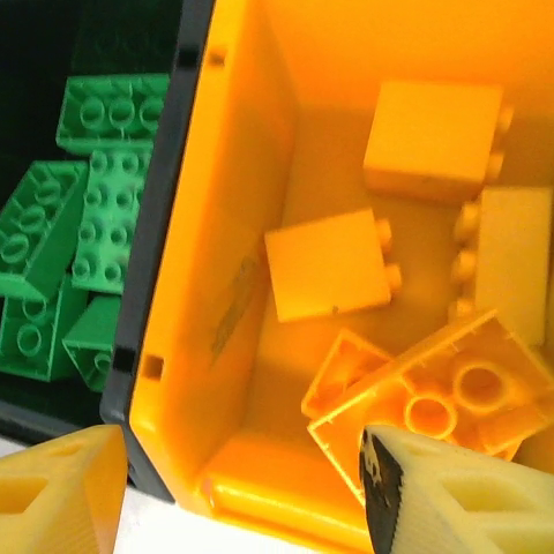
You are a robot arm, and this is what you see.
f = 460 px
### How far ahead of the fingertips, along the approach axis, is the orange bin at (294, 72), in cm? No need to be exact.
I'd say 12 centimeters.

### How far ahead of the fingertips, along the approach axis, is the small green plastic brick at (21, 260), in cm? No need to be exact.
I'd say 11 centimeters.

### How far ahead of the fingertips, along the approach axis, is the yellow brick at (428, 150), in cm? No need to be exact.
I'd say 9 centimeters.

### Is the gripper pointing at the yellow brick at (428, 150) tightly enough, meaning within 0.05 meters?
No

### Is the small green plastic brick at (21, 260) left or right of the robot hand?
Left, as far as I can tell.

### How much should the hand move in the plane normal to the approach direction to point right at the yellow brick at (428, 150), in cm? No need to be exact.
It's 6 centimeters right and 4 centimeters up.

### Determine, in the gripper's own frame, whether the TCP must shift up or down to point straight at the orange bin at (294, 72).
Move the gripper up.

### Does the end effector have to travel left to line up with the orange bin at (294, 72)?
No

